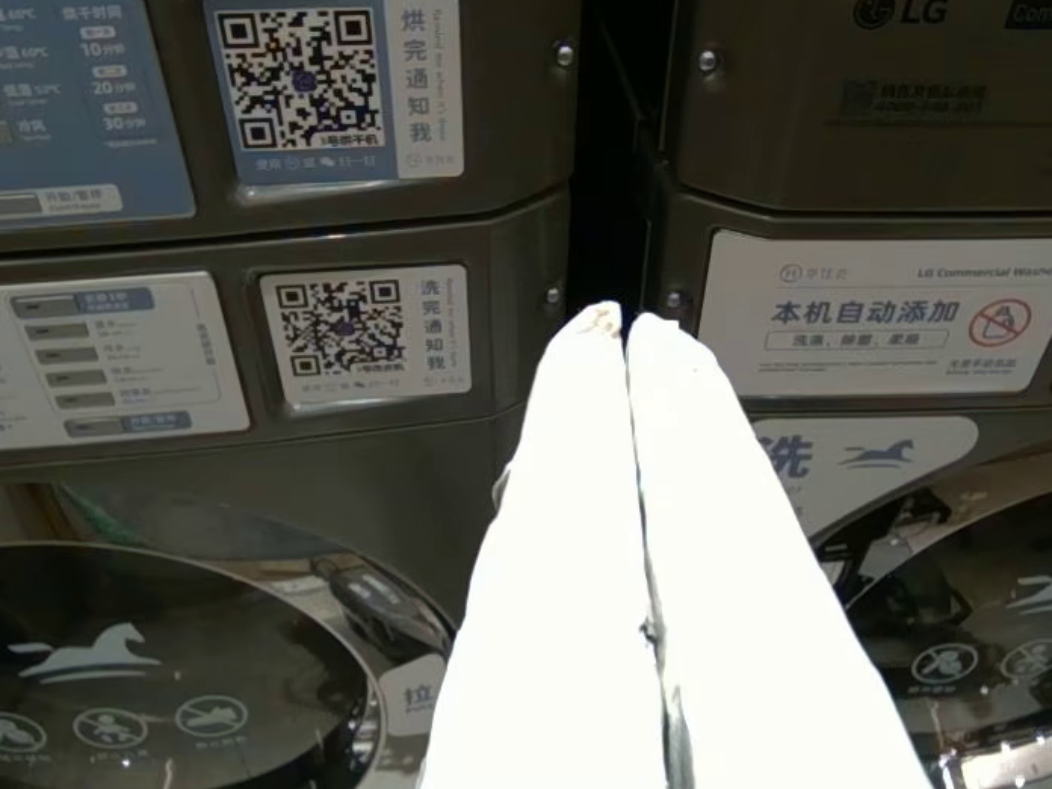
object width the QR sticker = 101 millimeters
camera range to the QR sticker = 517 millimeters
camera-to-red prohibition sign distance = 540 millimeters
